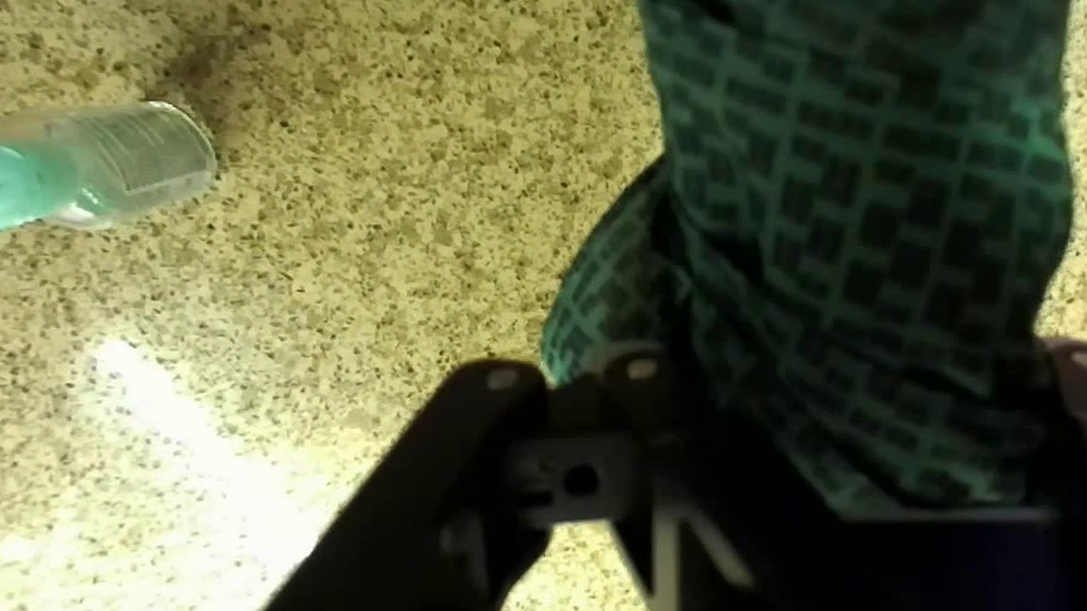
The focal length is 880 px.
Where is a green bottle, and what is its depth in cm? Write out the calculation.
Position in the image: (85, 166)
Opposite edges: (69, 109), (80, 229)
Size in the image = √((80 - 69)² + (229 - 109)²) = 121 px
Actual size ≈ 3.6 cm
Depth = focal length · actual size / size in the image = 880 · 3.6 / 121 = 26.2 cm
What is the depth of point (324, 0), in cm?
33.6
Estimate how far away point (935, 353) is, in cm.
11.1
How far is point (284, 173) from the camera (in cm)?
34.6
